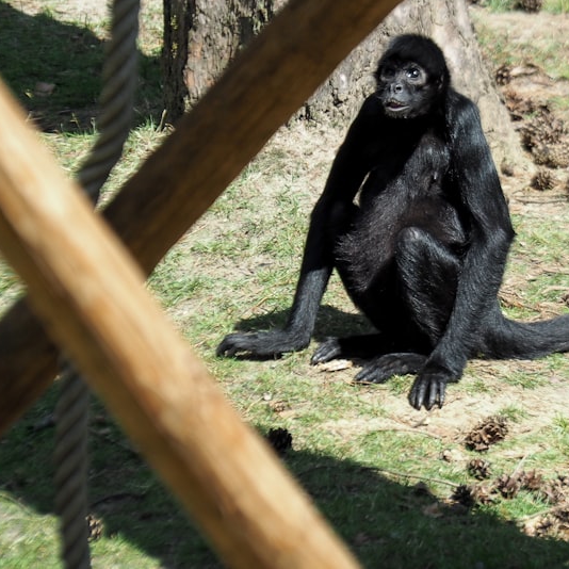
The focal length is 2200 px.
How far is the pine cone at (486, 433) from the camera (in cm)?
948.4
